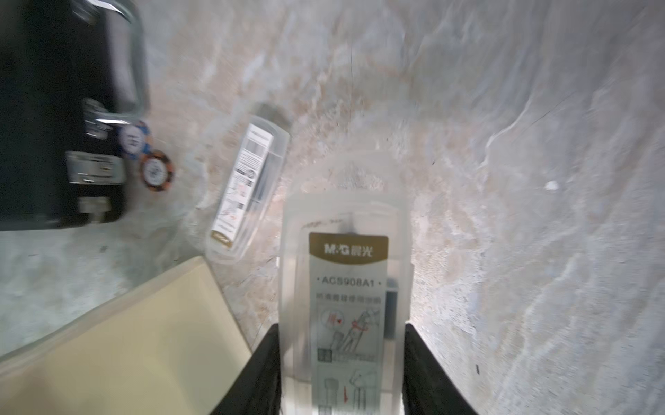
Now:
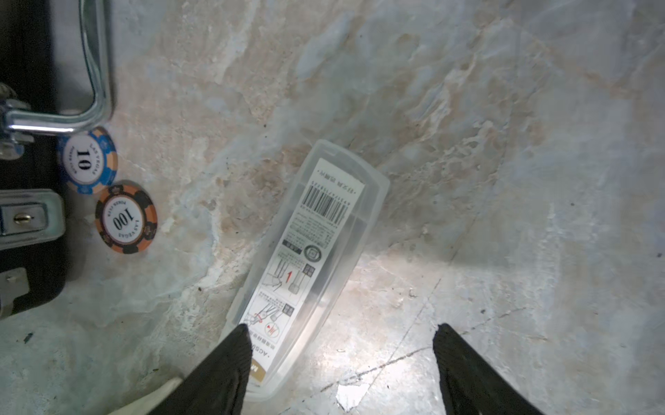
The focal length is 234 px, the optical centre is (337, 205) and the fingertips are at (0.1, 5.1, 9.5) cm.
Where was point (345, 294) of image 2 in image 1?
[275, 202]
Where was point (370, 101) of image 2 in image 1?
[280, 93]
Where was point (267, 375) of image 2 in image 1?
[233, 243]
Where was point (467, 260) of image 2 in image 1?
[337, 177]
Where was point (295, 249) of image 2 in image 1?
[242, 172]
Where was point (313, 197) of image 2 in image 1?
[249, 144]
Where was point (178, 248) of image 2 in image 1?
[185, 185]
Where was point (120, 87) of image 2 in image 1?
[151, 98]
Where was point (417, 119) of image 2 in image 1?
[305, 101]
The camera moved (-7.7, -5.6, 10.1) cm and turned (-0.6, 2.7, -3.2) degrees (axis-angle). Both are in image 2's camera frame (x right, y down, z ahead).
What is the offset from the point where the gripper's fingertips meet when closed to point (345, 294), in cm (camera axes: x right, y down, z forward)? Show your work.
Same point in image 1: (275, 202)
Lens distortion: small
With the camera's turn undone = (275, 202) rotated by (0.6, -2.7, 3.2) degrees = (263, 196)
Disparity in y = 196 - 294 = -98 px
Pixels from centre = 196 - 205 = -9 px
Depth = (focal length × move down - pixels from centre × move ahead) / disparity = (234 × (-5.6) - (-9) × 10.1) / (-98) = (-1310.4 - (-90.9)) / (-98) = -1219.5 / (-98) = 12.4 cm
Right of the camera ≈ 0.4 cm
Down from the camera ≈ 4.4 cm
Offset = (right, down, depth) - fingertips = (0.4, 4.4, 12.4) - (0.1, 5.1, 9.5) = (0.3, -0.7, 2.9) cm
Between the fingers? no
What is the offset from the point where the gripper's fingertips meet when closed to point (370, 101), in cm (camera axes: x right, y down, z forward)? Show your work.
Same point in image 1: (280, 93)
Lens distortion: small
With the camera's turn undone = (280, 93) rotated by (0.6, -2.7, 3.2) degrees = (274, 85)
Disparity in x = 274 - 370 = -96 px
Pixels from centre = 274 - 337 = -63 px
Depth = (focal length × move right - pixels from centre × move ahead) / disparity = (234 × (-7.7) - (-63) × 10.1) / (-96) = (-1801.8 - (-636.3)) / (-96) = -1165.5 / (-96) = 12.1 cm
Right of the camera ≈ 1.7 cm
Down from the camera ≈ -5.0 cm
Offset = (right, down, depth) - fingertips = (1.7, -5.0, 12.1) - (0.1, 5.1, 9.5) = (1.6, -10.1, 2.6) cm
Between the fingers? no
